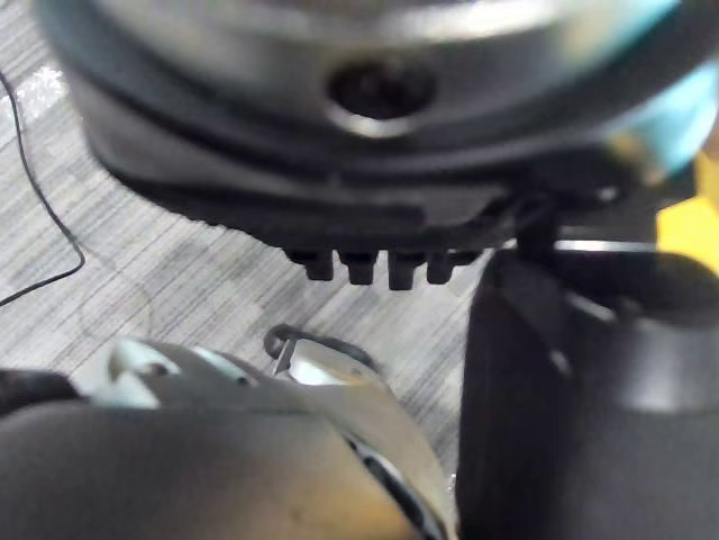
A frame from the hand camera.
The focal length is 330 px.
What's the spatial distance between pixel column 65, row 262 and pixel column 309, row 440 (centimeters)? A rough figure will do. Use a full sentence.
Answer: The direct distance between pixel column 65, row 262 and pixel column 309, row 440 works out to 70cm.
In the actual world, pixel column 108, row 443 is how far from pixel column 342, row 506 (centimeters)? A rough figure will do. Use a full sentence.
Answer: The straight-line distance between pixel column 108, row 443 and pixel column 342, row 506 is 5cm.
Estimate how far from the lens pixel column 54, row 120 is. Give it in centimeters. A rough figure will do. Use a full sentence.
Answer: From where the picture was taken, pixel column 54, row 120 is about 55cm away.
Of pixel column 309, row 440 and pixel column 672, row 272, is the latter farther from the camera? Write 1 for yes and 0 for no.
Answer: 0
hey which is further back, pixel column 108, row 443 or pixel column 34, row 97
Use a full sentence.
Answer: Given pixel column 108, row 443 and pixel column 34, row 97, the farther one from the lens is pixel column 34, row 97.
